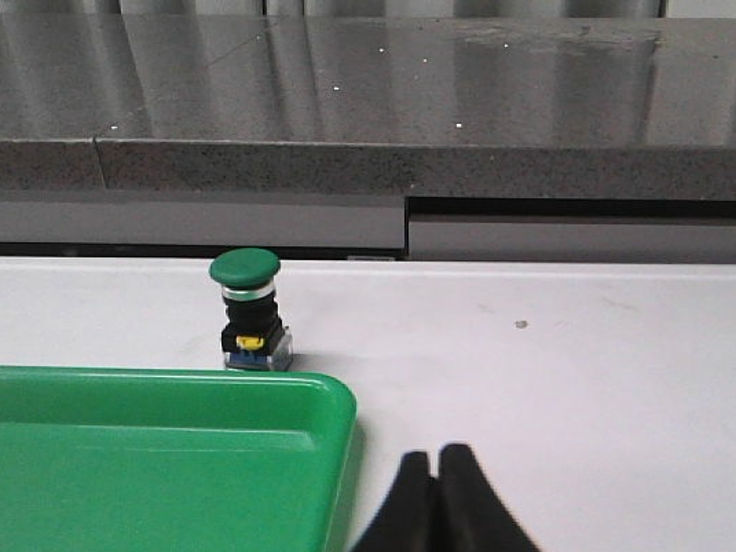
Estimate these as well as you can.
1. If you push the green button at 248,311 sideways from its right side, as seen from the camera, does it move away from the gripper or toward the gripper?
away from the gripper
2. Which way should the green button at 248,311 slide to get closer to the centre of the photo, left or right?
right
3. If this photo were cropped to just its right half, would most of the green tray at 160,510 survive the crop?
no
